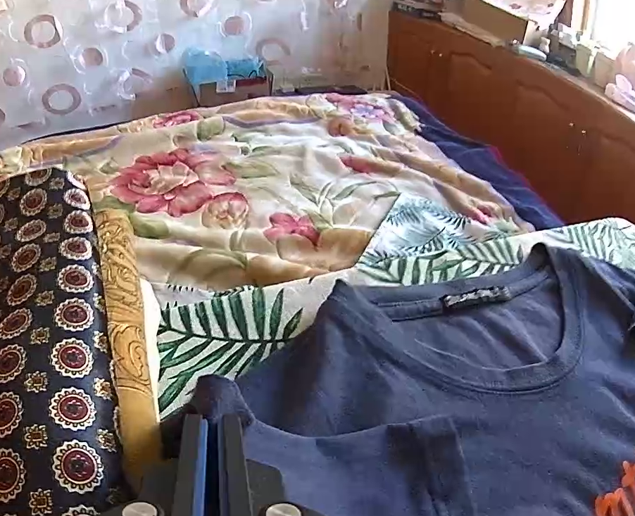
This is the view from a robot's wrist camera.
the spot at (195, 82) range from camera	1603mm
camera distance difference the floral bedspread near (224, 204) vs the spot at (550, 289)	497mm
depth reading for the spot at (507, 515)	163mm
the spot at (226, 350) depth	226mm
more distant: the spot at (407, 20) or the spot at (284, 110)	The spot at (407, 20)
viewer distance to the spot at (549, 134)	1367mm
d(the floral bedspread near (224, 204), the spot at (226, 350))	601mm
distance the spot at (550, 289) to the spot at (549, 134)	1353mm
